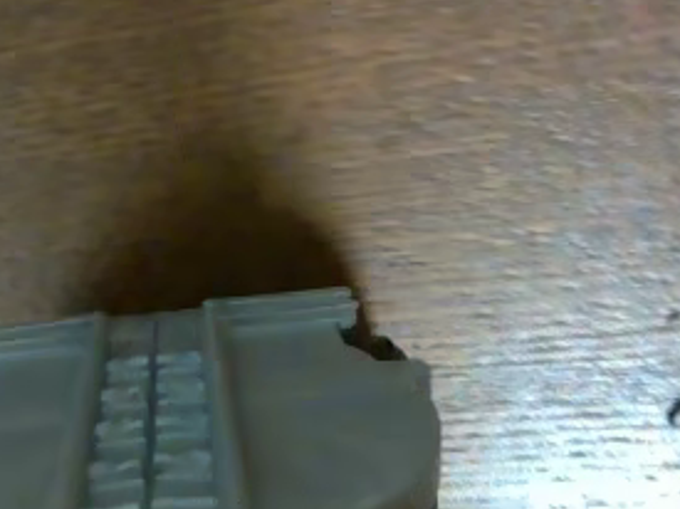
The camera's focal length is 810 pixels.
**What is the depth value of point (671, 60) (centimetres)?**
11.1 cm

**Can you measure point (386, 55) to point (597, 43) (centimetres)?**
2.6 cm

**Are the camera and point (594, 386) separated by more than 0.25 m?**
nope

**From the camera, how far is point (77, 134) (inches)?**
4.4 in

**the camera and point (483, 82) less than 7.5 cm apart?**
nope

